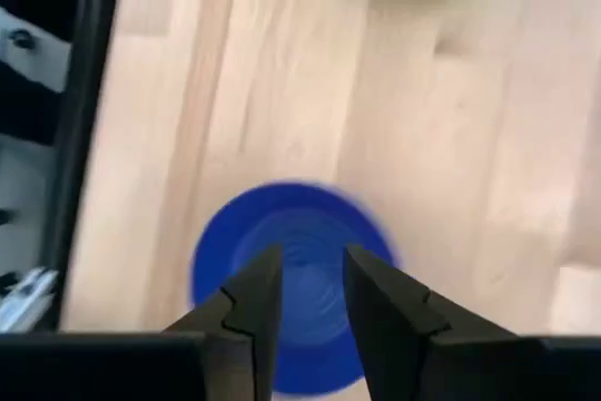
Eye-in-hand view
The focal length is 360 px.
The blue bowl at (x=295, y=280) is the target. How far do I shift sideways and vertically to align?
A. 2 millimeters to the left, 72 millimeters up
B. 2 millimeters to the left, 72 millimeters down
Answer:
B. 2 millimeters to the left, 72 millimeters down
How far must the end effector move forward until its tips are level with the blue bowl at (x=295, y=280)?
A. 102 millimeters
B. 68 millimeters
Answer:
A. 102 millimeters
